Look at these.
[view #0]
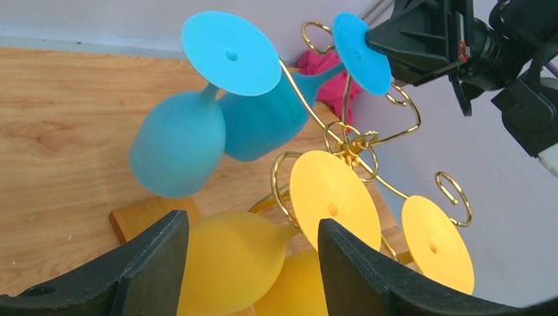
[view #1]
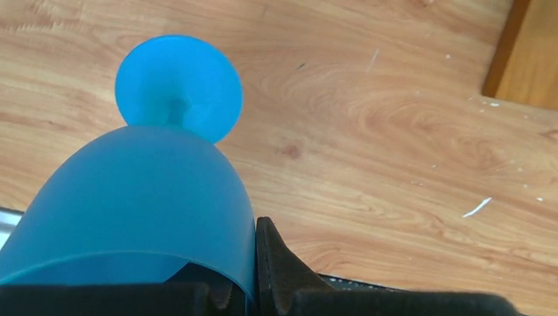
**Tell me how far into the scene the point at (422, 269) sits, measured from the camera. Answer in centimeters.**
41.7 centimetres

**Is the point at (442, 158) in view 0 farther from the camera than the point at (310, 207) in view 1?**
Yes

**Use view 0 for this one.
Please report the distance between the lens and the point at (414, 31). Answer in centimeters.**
36.1 centimetres

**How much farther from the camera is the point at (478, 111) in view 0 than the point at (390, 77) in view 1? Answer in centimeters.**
47.2 centimetres

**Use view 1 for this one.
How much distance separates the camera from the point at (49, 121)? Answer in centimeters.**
30.3 centimetres

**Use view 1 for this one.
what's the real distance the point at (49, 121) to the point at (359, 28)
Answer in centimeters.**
26.9 centimetres

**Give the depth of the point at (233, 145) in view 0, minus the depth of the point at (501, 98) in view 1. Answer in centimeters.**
5.5 centimetres

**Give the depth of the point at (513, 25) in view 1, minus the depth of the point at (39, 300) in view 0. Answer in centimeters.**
28.5 centimetres

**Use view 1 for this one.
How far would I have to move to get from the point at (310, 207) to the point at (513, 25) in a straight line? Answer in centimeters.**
23.6 centimetres

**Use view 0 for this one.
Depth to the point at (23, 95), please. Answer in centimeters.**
49.5 centimetres

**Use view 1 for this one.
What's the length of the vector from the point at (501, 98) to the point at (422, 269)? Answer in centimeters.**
19.0 centimetres

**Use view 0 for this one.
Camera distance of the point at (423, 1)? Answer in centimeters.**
36.3 centimetres

